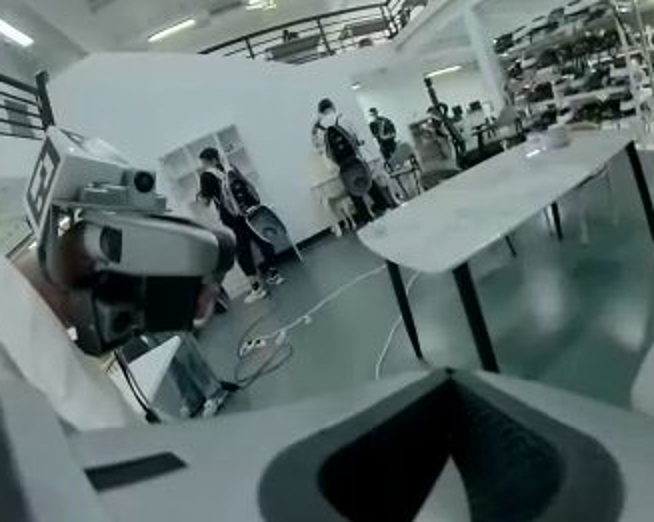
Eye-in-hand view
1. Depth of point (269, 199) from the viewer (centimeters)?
Roughly 437.5 cm.
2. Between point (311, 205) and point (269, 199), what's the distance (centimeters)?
My estimate is 58.1 cm.
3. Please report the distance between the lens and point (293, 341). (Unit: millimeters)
Estimated at 2456 mm.
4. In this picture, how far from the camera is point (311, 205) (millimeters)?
Point (311, 205) sits about 4409 mm away.
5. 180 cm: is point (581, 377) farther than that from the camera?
no
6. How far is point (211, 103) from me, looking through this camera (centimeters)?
The camera is 407.4 cm from point (211, 103).
